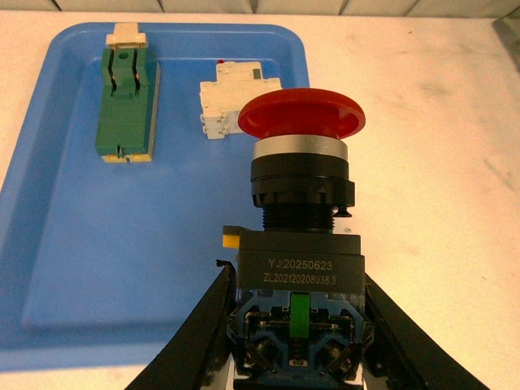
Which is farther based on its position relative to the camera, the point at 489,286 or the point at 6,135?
the point at 6,135

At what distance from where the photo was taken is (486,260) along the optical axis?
0.29m

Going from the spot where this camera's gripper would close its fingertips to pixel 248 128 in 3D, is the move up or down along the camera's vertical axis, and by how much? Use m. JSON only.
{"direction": "up", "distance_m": 0.042}

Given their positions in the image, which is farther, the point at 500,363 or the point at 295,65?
the point at 295,65

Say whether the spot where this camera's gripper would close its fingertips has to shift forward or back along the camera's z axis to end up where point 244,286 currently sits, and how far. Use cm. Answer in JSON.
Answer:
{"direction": "back", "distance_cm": 2.3}

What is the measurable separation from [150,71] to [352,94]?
21.4 centimetres

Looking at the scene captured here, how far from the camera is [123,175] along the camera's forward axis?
0.979 feet

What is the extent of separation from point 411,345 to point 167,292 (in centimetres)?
22.2

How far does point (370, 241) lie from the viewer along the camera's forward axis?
29.1 cm

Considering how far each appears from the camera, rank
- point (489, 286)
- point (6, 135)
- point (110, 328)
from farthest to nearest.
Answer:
point (6, 135), point (489, 286), point (110, 328)

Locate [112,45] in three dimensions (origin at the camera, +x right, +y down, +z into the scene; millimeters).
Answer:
(-141, -147, 307)

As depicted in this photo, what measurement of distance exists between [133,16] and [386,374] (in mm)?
456

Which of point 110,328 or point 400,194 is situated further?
point 400,194

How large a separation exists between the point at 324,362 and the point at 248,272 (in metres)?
0.03

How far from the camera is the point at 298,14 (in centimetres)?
40.7

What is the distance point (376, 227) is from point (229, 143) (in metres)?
0.16

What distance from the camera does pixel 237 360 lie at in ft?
0.26

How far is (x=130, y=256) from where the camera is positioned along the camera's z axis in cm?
26.8

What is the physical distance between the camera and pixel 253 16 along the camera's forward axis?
1.331ft

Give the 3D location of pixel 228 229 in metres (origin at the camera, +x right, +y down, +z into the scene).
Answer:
(-0.008, 0.008, 0.087)

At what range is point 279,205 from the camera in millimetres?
85

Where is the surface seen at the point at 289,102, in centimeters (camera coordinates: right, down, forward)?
(0.8, -2.5, 8.2)

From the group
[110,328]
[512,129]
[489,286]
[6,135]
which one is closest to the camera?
[110,328]

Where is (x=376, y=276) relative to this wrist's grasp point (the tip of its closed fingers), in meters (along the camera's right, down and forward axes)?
(0.092, 0.045, 0.177)

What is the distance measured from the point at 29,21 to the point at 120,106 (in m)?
0.20

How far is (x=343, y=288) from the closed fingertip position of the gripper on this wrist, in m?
0.03

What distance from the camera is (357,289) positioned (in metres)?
0.08
